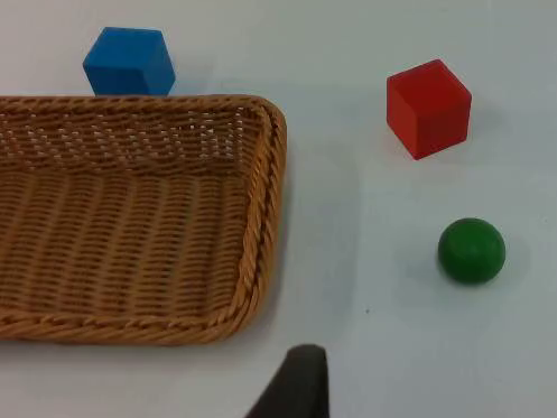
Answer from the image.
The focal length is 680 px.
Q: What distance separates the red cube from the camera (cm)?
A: 50.0 cm
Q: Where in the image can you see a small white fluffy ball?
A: Not visible
